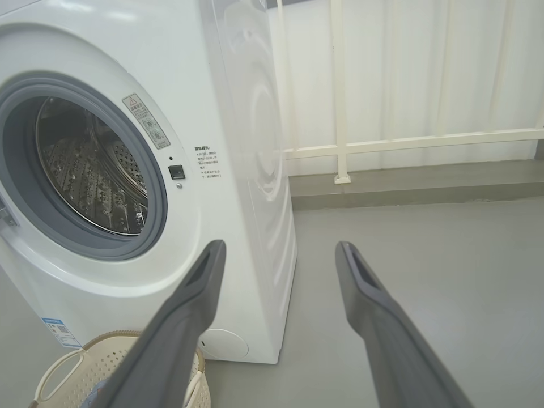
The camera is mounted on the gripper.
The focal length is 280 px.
relative depth the spot at pixel (498, 332) wrt the spot at pixel (253, 130): 8.4 cm
relative depth the spot at pixel (51, 126) wrt the spot at pixel (243, 30): 12.4 cm
relative depth the spot at pixel (358, 91) wrt the spot at pixel (205, 306): 115.0 cm
the spot at pixel (358, 91) / the spot at pixel (253, 130) distance: 89.9 cm
the spot at pixel (409, 197) camera range: 118.8 cm
